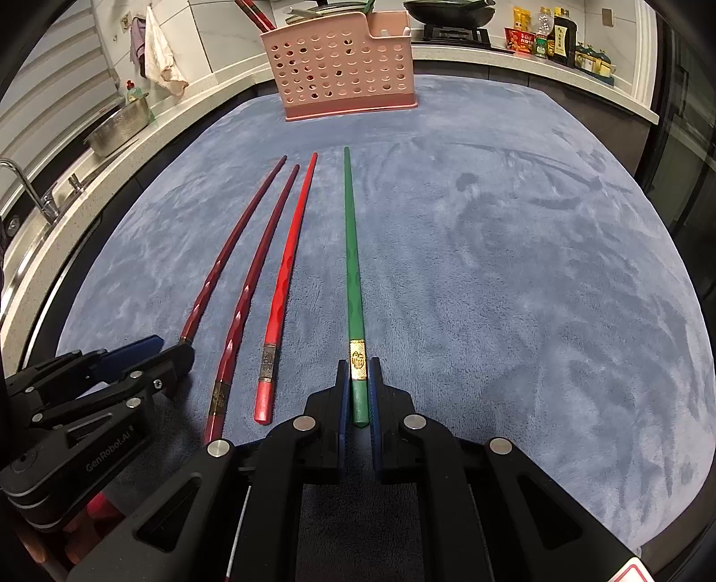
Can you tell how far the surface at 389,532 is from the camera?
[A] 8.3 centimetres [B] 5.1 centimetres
[A] 8.3 centimetres
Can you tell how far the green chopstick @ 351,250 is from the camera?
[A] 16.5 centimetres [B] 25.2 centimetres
[A] 16.5 centimetres
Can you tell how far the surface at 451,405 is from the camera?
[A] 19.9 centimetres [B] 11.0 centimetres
[B] 11.0 centimetres
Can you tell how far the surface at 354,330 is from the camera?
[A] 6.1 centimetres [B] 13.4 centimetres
[B] 13.4 centimetres
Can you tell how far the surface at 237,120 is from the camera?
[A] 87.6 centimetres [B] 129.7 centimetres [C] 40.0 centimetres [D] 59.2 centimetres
[C] 40.0 centimetres
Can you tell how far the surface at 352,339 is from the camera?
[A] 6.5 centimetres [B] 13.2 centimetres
[B] 13.2 centimetres
